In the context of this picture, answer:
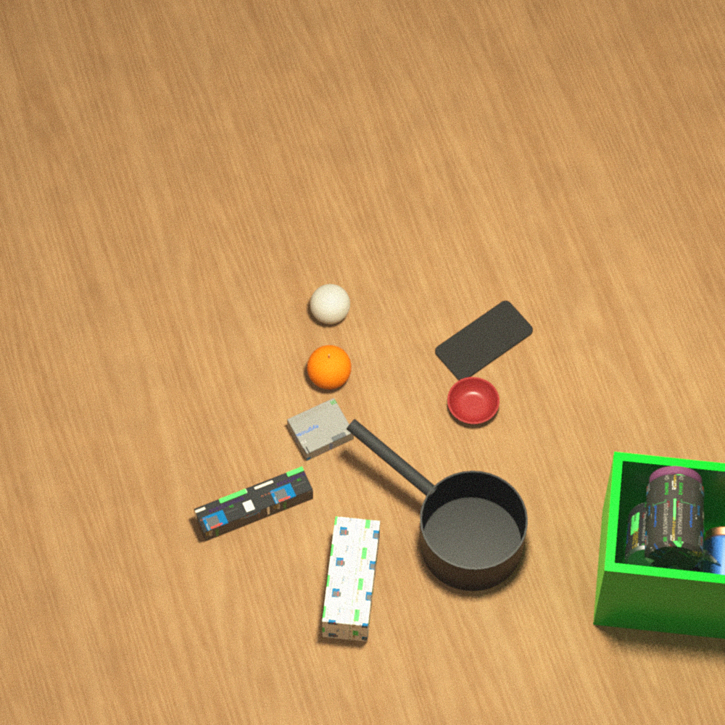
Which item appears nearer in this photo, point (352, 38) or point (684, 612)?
point (684, 612)

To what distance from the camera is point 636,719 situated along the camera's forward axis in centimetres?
426.7

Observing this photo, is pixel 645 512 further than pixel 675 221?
No

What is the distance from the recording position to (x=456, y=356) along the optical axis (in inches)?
179.01

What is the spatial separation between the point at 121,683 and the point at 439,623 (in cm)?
50.9

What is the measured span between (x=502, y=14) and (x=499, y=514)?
3.192 ft

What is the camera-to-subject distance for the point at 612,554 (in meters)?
4.155

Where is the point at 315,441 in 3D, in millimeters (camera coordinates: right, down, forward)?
(-77, 128, 4453)

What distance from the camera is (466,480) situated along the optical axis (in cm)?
437.8

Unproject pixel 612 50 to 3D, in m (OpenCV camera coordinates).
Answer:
(0.440, -0.550, 4.835)

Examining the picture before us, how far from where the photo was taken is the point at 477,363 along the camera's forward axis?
14.898 ft

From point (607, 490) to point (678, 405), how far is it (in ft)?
0.856

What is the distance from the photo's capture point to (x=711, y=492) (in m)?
4.292

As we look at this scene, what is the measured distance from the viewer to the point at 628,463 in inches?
166.68

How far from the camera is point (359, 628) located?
4.276 meters

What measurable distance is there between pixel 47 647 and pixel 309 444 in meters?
0.535

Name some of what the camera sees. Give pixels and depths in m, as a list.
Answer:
- jar (674, 518): 4.153 m
